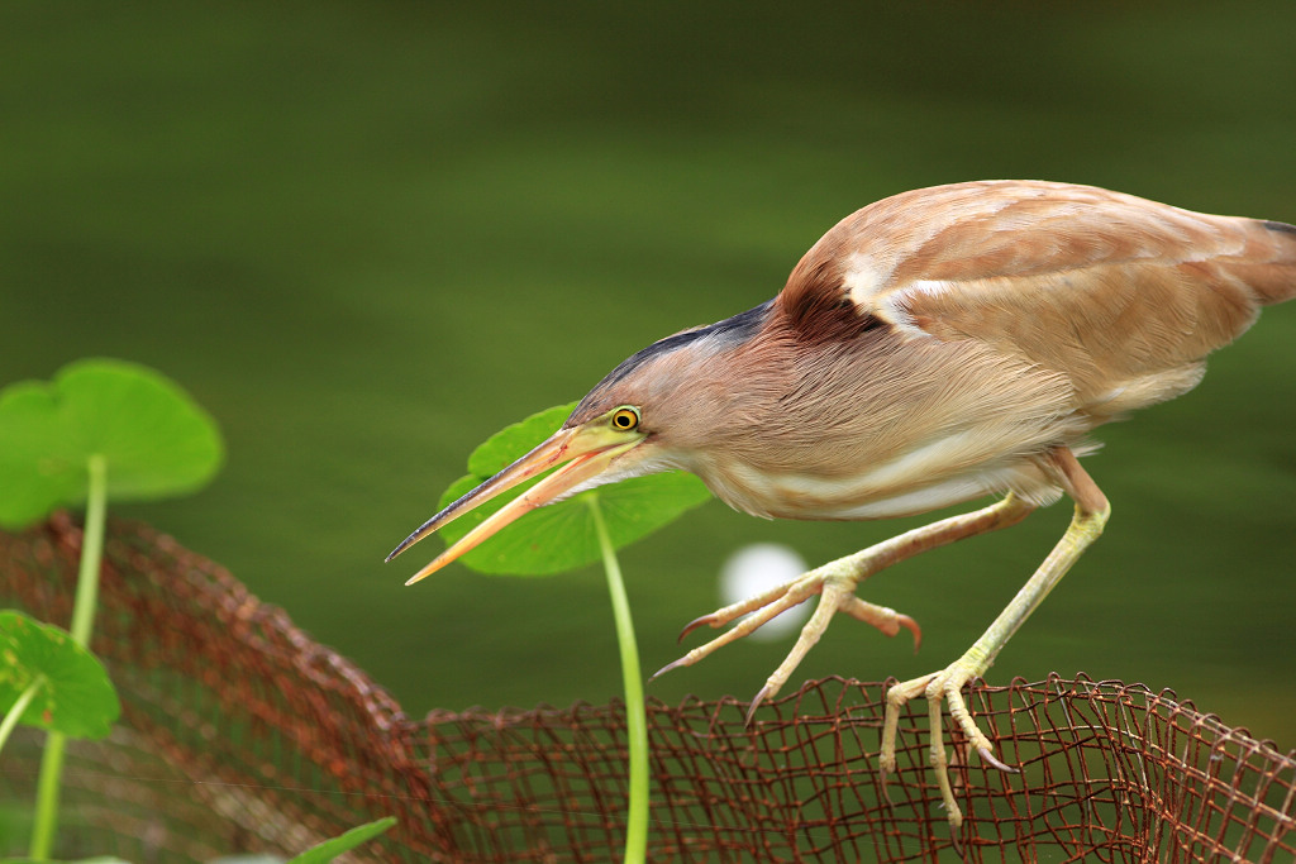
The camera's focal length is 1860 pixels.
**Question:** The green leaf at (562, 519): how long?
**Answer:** I'd put the green leaf at (562, 519) at 2.6 inches.

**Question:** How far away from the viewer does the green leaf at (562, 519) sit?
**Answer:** 17.8 inches.

